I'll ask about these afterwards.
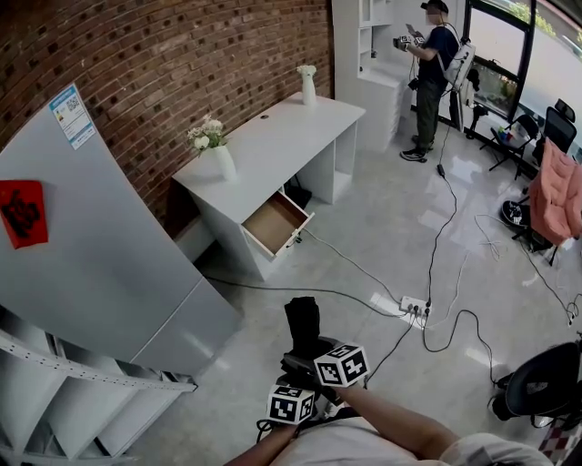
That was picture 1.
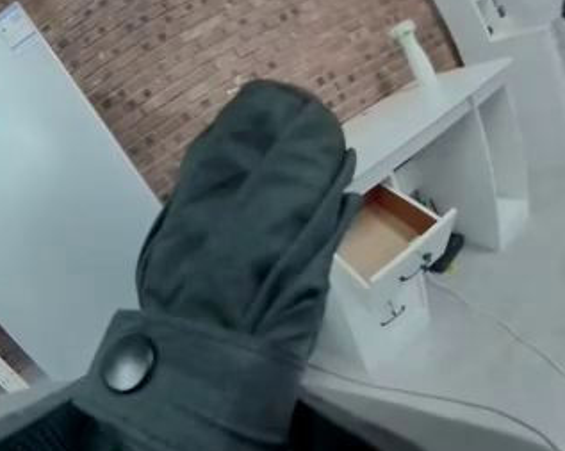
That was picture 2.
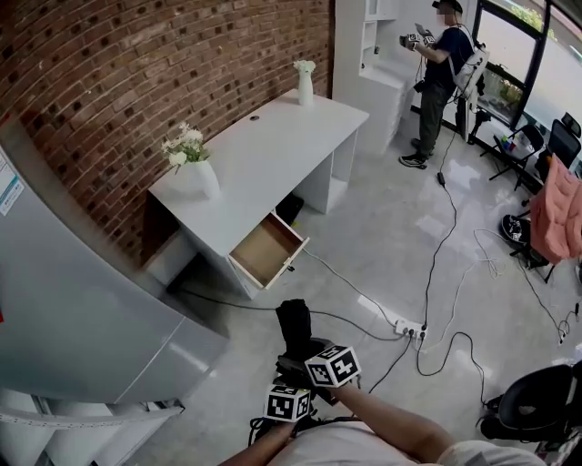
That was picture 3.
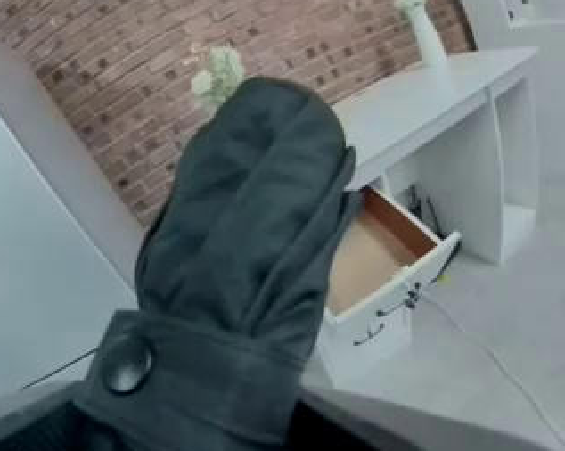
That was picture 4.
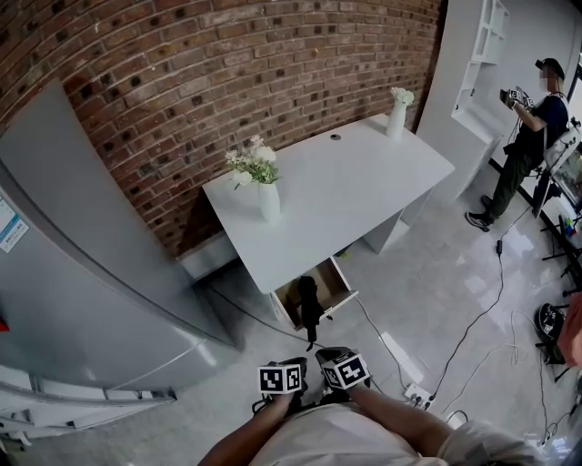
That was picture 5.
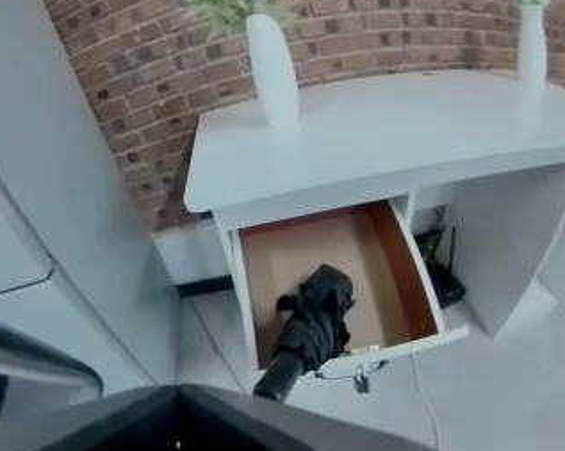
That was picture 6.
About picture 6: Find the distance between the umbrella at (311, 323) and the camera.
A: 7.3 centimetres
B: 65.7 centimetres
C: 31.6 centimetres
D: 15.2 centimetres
C
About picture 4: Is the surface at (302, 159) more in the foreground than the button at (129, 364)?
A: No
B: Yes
A
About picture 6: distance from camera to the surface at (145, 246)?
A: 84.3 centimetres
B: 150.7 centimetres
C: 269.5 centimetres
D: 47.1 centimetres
A
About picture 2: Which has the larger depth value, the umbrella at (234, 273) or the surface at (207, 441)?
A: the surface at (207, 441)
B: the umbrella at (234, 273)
B
